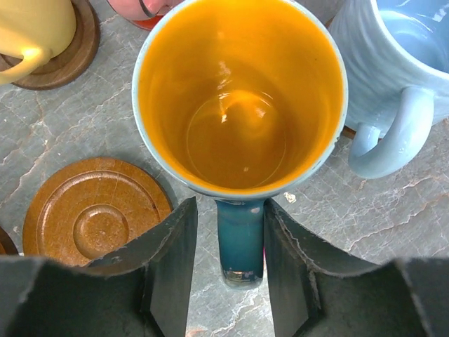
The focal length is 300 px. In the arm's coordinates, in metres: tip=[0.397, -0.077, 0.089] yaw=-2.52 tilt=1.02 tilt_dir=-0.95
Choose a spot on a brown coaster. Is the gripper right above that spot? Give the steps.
Brown coaster: at (100, 203)
Spot straight below the gripper: (228, 203)
Error right in the image ≈ -0.094 m
Error up in the image ≈ 0.001 m
Image right, in the arm's axes = (cos(yaw), sin(yaw)) = (cos(-2.52), sin(-2.52)) = (-0.813, -0.582)
Image up, in the arm's axes = (-sin(yaw), cos(yaw)) = (0.582, -0.813)
Move = error right × image right + error up × image up = -0.094 × (-0.813, -0.582) + 0.001 × (0.582, -0.813) = (0.077, 0.054) m
New position = tip + move = (0.397, -0.077) + (0.077, 0.054) = (0.474, -0.023) m
Length of the move = √(0.077² + 0.054²) = 0.094 m
Lined up (within 0.02 m)? 0.094 ≥ 0.02, so no
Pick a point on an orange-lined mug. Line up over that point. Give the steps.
Orange-lined mug: at (240, 80)
Spot straight below the gripper: (228, 203)
Error right in the image ≈ 0.005 m
Error up in the image ≈ 0.063 m
Image right, in the arm's axes = (cos(yaw), sin(yaw)) = (cos(-2.52), sin(-2.52)) = (-0.813, -0.582)
Image up, in the arm's axes = (-sin(yaw), cos(yaw)) = (0.582, -0.813)
Move = error right × image right + error up × image up = 0.005 × (-0.813, -0.582) + 0.063 × (0.582, -0.813) = (0.033, -0.054) m
New position = tip + move = (0.397, -0.077) + (0.033, -0.054) = (0.430, -0.131) m
Length of the move = √(0.033² + (-0.054)²) = 0.063 m
Lined up before the move (within 0.02 m)? 0.063 ≥ 0.02, so no
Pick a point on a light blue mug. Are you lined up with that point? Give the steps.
Light blue mug: at (433, 52)
Spot straight below the gripper: (228, 203)
Error right in the image ≈ 0.147 m
Error up in the image ≈ 0.110 m
Image right, in the arm's axes = (cos(yaw), sin(yaw)) = (cos(-2.52), sin(-2.52)) = (-0.813, -0.582)
Image up, in the arm's axes = (-sin(yaw), cos(yaw)) = (0.582, -0.813)
Move = error right × image right + error up × image up = 0.147 × (-0.813, -0.582) + 0.110 × (0.582, -0.813) = (-0.055, -0.175) m
New position = tip + move = (0.397, -0.077) + (-0.055, -0.175) = (0.342, -0.252) m
Length of the move = √((-0.055)² + (-0.175)²) = 0.183 m
Lined up (within 0.02 m)? 0.183 ≥ 0.02, so no
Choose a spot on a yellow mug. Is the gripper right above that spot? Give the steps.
Yellow mug: at (24, 28)
Spot straight below the gripper: (228, 203)
Error right in the image ≈ -0.125 m
Error up in the image ≈ 0.104 m
Image right, in the arm's axes = (cos(yaw), sin(yaw)) = (cos(-2.52), sin(-2.52)) = (-0.813, -0.582)
Image up, in the arm's axes = (-sin(yaw), cos(yaw)) = (0.582, -0.813)
Move = error right × image right + error up × image up = -0.125 × (-0.813, -0.582) + 0.104 × (0.582, -0.813) = (0.162, -0.012) m
New position = tip + move = (0.397, -0.077) + (0.162, -0.012) = (0.559, -0.089) m
Length of the move = √(0.162² + (-0.012)²) = 0.162 m
Lined up (within 0.02 m)? 0.162 ≥ 0.02, so no
